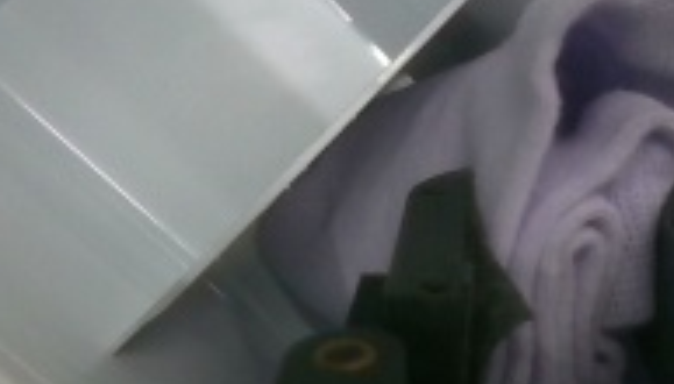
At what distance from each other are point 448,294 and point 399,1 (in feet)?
0.33

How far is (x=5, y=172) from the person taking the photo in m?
0.13

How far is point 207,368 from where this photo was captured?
0.13 m

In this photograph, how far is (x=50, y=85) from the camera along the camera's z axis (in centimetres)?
15.4

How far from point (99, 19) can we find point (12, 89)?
0.02 metres

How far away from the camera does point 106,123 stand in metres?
0.15

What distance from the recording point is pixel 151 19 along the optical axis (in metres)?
0.15

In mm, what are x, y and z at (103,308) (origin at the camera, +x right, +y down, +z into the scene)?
(-32, 16, 115)

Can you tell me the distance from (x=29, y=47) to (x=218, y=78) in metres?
0.03

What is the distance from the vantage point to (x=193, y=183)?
0.510 feet

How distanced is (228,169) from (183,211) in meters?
0.01

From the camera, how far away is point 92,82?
6.09 inches

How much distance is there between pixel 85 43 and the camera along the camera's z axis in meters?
0.15

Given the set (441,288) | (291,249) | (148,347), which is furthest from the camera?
(291,249)

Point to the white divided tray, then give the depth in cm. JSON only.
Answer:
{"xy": [96, 61], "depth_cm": 15.5}

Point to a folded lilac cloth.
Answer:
(584, 235)

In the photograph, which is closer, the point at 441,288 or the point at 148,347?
the point at 441,288

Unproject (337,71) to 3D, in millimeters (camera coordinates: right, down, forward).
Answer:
(1, -25, 157)
